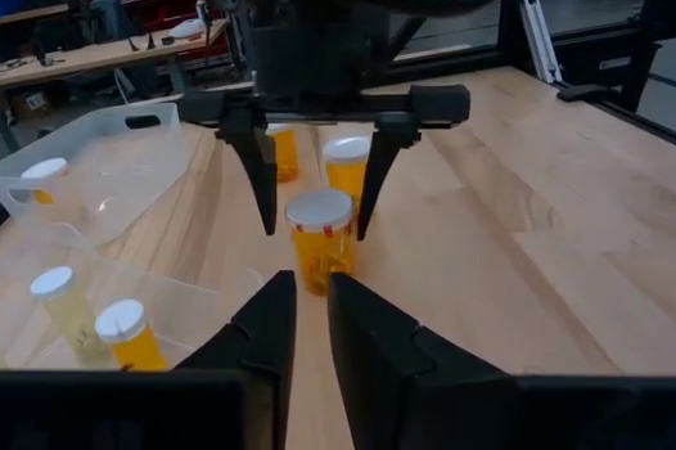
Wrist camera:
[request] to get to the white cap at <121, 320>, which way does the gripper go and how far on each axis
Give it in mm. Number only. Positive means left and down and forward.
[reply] [95, 69, 93]
